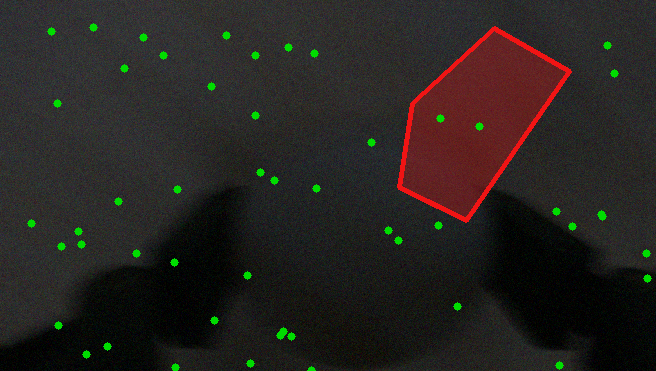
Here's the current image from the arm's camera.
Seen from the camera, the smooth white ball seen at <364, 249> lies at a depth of 7.6 cm.
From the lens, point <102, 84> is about 9.7 cm away.
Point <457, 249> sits 7.7 cm from the camera.
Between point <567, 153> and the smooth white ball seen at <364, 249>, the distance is 8.3 cm.
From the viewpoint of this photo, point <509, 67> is 10.1 cm away.
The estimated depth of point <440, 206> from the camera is 7.5 cm.
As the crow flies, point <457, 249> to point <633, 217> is 8.9 cm.
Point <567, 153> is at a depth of 11.0 cm.
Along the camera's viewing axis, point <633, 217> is 11.9 cm out.
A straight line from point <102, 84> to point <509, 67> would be 12.0 cm long.
